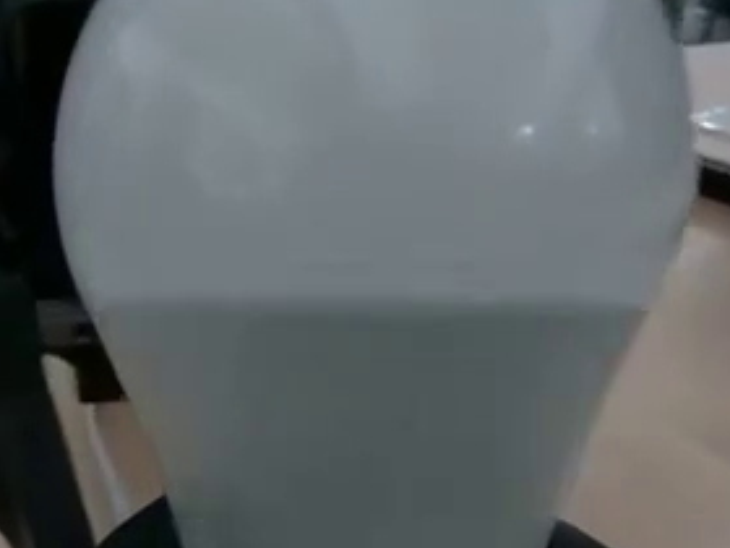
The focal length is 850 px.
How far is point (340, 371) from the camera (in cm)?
6.1
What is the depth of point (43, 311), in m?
0.179
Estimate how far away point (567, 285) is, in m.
0.060
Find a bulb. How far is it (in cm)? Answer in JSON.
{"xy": [376, 168], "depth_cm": 5.7}
